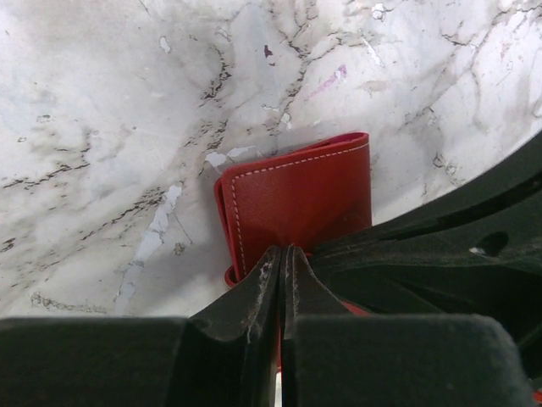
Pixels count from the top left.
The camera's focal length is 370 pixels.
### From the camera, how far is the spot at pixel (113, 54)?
4.6 inches

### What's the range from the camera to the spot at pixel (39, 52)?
4.3 inches

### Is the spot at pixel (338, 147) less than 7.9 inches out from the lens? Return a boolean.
true

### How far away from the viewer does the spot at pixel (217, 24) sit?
5.1 inches

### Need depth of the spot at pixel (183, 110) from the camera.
5.3 inches

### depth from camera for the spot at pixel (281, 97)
6.0 inches

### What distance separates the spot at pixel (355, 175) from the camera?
6.6 inches

